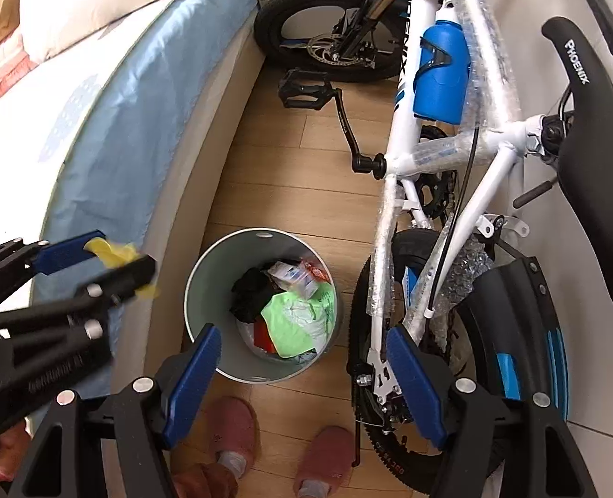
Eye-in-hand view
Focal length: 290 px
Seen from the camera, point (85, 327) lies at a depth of 8cm.
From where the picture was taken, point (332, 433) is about 55cm away.
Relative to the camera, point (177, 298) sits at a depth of 50cm.
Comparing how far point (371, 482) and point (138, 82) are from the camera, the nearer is point (138, 82).
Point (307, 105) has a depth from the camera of 46cm.
